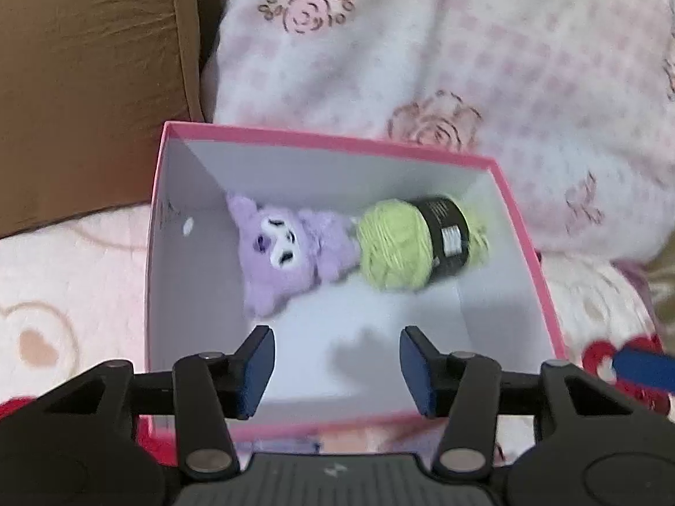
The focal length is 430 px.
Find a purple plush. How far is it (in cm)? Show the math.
Position in the image: (285, 250)
Endpoints: (238, 257), (353, 237)
Size in pixels = √((353 - 238)² + (257 - 237)²) = 117 px
Real size ≈ 9.7 cm
Depth = focal length · real size / size in pixels = 430 · 9.7 / 117 = 35.6 cm
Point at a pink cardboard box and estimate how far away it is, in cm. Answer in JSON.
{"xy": [336, 372], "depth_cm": 34.0}
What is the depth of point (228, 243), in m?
0.369
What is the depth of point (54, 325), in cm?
28.1
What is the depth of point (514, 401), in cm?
8.7
